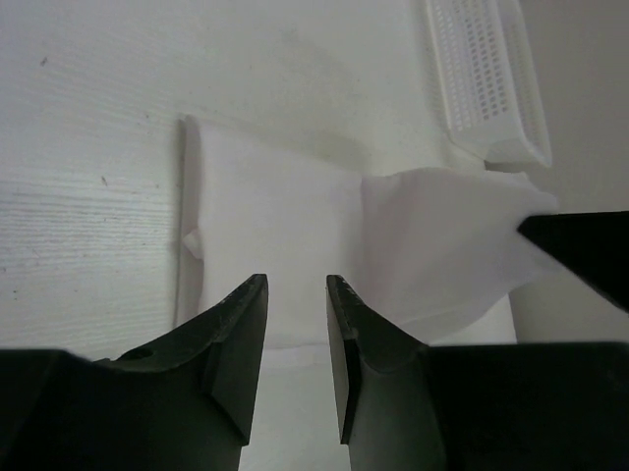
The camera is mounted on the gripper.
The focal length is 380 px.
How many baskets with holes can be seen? One basket with holes can be seen.
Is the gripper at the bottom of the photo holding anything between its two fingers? No, nothing is held between its two fingers.
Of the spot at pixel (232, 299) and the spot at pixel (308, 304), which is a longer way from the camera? The spot at pixel (308, 304) is further away.
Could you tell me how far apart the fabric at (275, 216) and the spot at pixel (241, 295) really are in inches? About 7.1 in.
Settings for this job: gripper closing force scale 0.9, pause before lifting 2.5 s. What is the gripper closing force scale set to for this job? 0.9
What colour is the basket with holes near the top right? White
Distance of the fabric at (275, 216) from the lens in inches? About 11.6 in.
